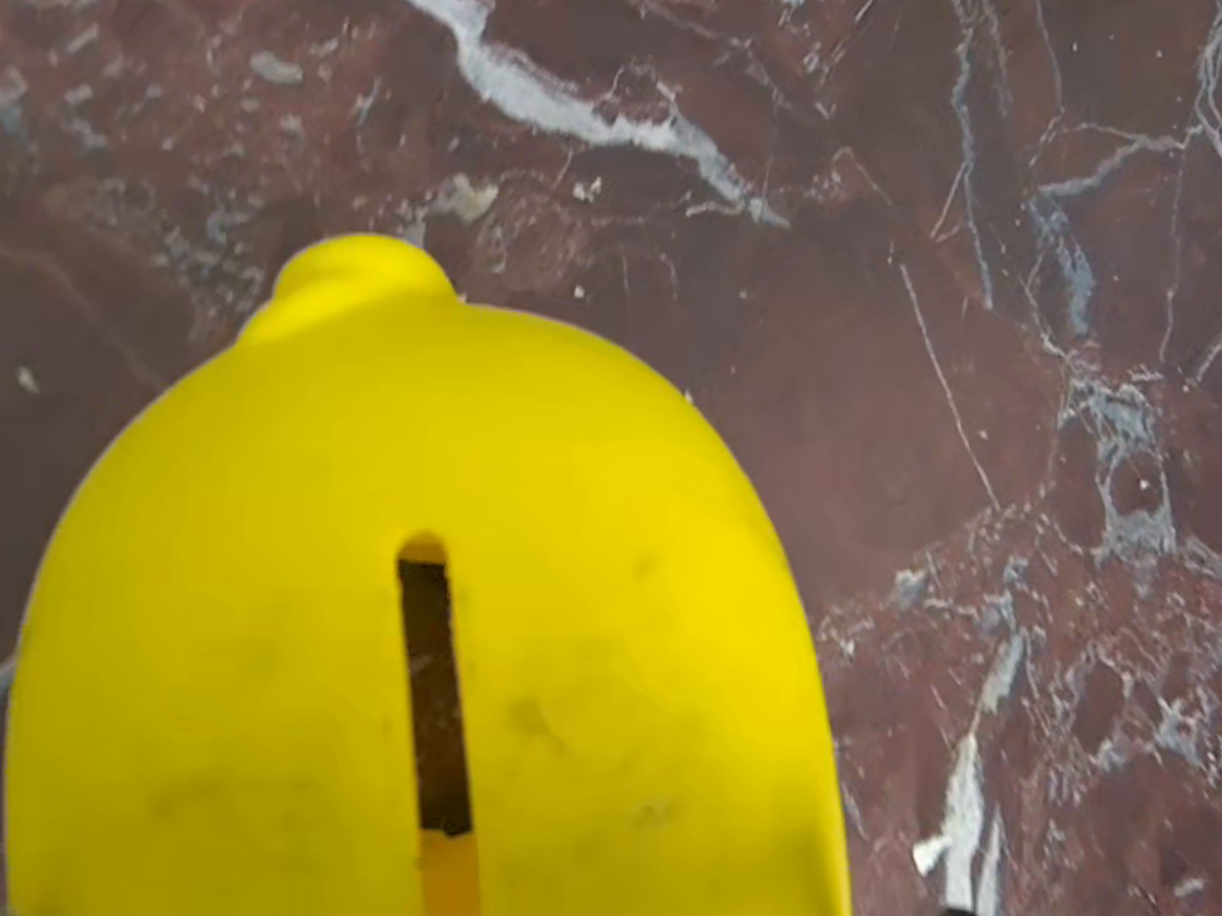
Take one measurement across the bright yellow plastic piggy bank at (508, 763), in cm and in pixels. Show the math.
Physical size ≈ 8.2 cm
Opposite edges: (8, 763), (833, 763)
Size in the image = 833 - 8 = 825 px
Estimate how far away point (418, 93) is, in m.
0.218
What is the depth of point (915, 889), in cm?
22.5
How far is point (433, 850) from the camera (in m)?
0.087
